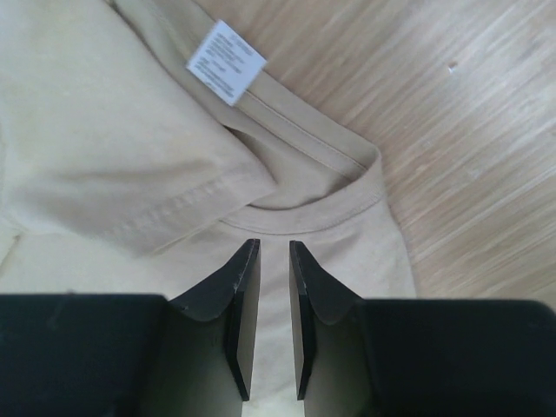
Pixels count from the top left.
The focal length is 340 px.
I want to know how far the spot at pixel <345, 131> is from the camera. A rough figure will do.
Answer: Approximately 18 cm.
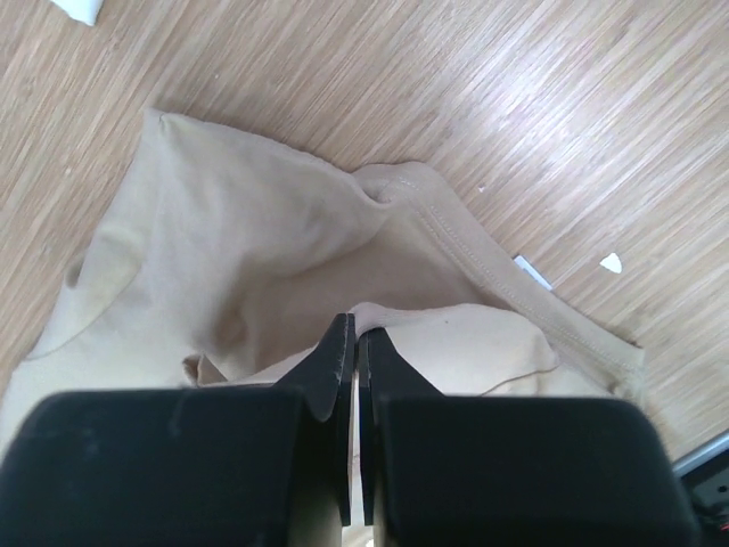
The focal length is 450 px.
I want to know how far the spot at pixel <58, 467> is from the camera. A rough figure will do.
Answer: Approximately 3 cm.
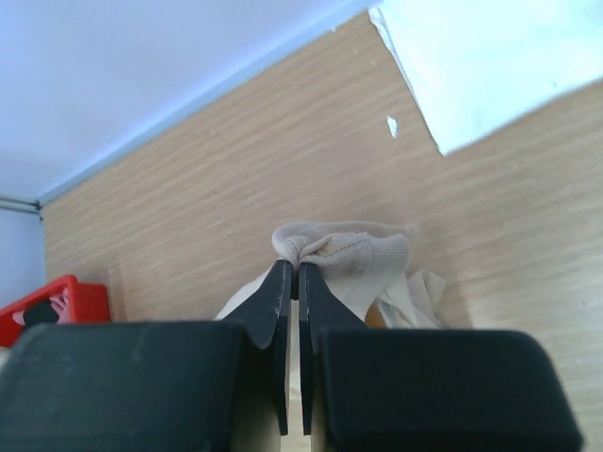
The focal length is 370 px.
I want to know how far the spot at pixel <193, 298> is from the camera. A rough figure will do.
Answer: Approximately 60 cm.
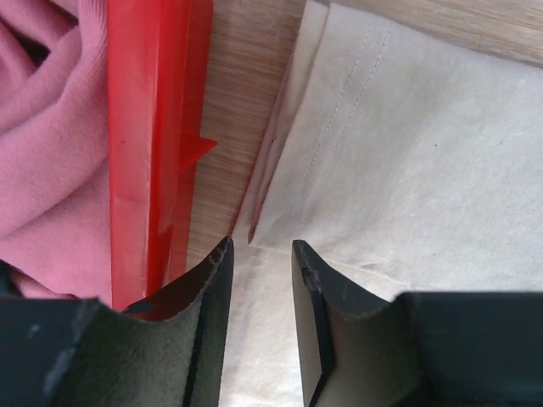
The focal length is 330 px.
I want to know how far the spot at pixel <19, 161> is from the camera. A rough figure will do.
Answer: Approximately 9 cm.
